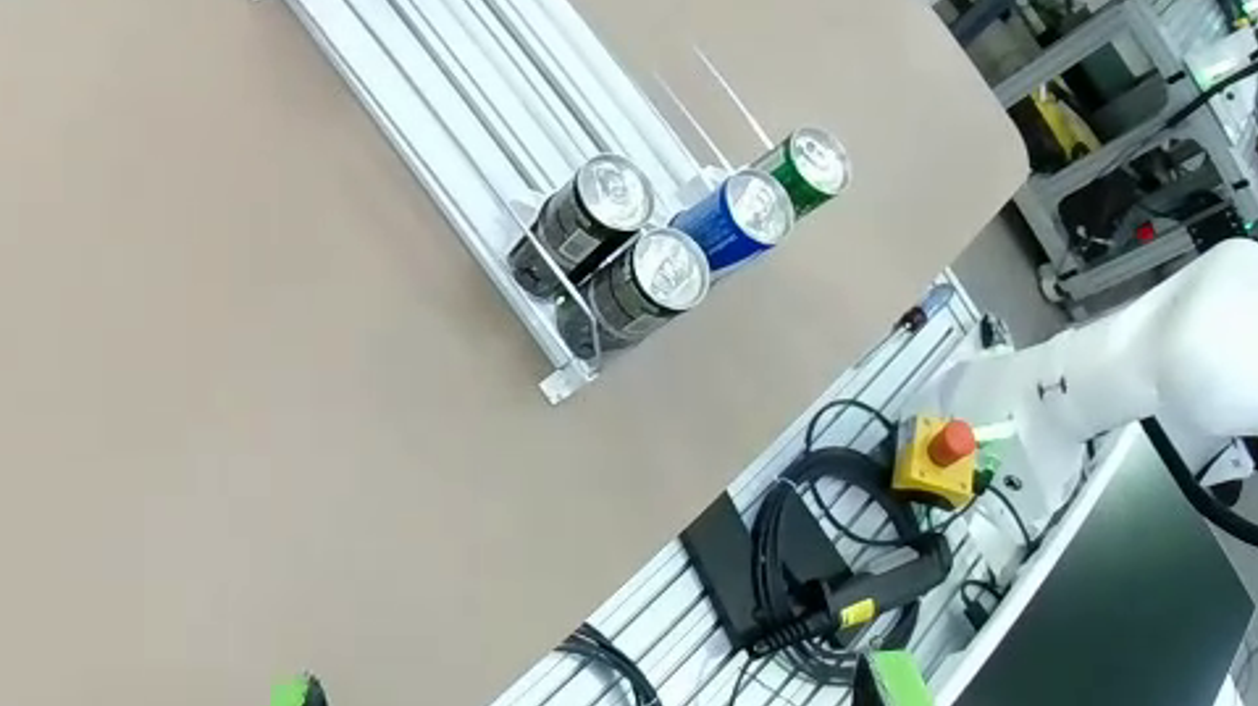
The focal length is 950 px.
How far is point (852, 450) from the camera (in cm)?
91.9
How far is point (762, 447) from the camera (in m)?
0.700
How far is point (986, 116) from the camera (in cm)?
93.9
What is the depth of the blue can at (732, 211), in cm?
57.7
